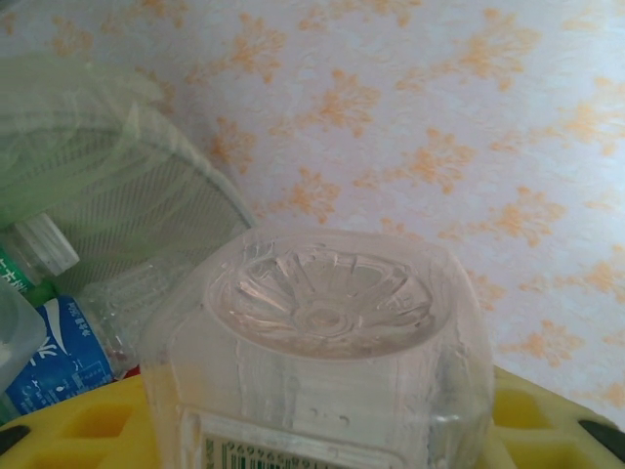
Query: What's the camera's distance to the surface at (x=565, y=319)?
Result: 36.7 centimeters
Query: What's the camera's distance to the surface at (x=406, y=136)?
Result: 33.5 centimeters
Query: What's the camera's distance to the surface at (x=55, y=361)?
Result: 20.8 centimeters
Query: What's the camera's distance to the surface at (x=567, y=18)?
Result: 27.0 centimeters
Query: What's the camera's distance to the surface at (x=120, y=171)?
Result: 20.6 centimeters
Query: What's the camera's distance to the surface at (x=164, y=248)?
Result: 27.9 centimeters
